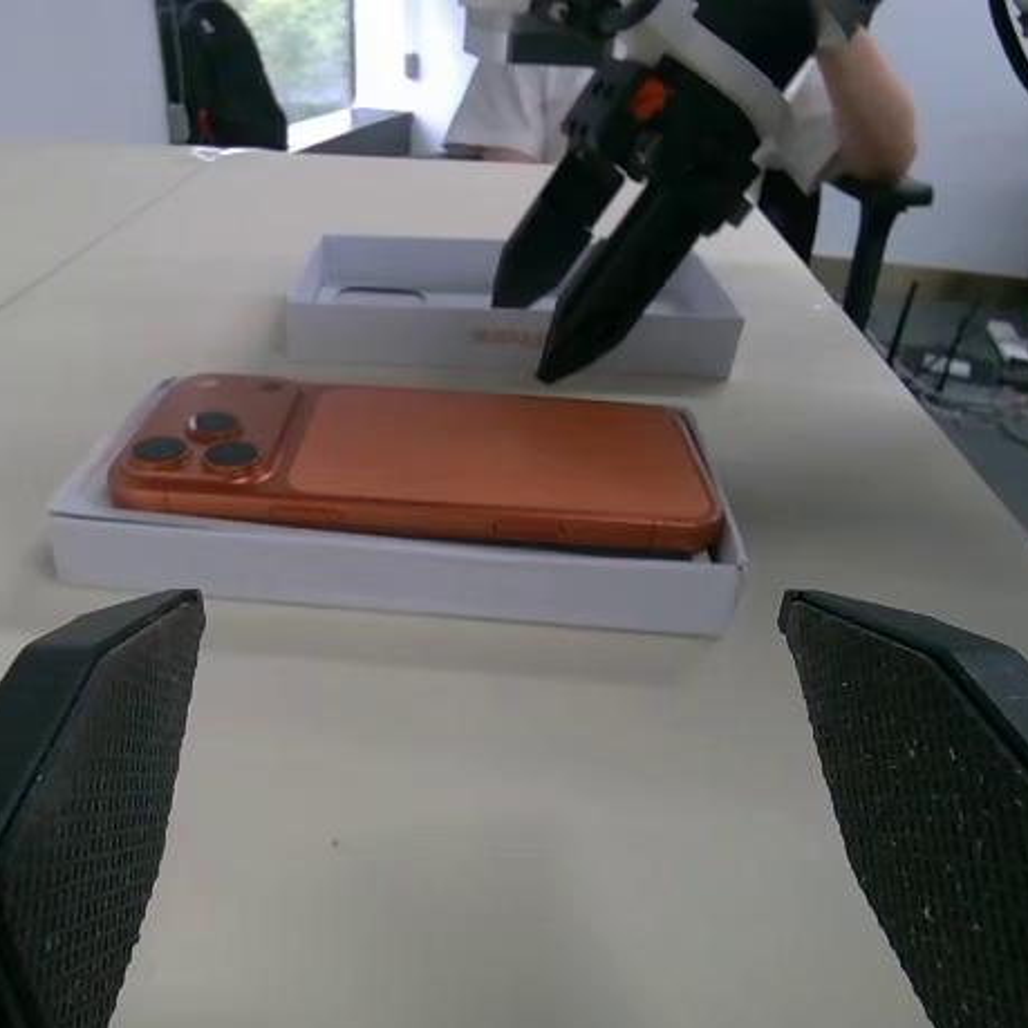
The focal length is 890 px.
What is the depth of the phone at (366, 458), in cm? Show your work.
True size ≈ 15.8 cm
Edge pixels: (128, 442), (711, 483)
Size in pixels = √((711 − 128)² + (483 − 442)²) = 584 px
Depth = focal length × true size / size in pixels = 890 × 15.8 / 584 = 24.1 cm
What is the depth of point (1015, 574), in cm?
25.1
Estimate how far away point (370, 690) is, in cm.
20.3
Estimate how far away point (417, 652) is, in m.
0.215
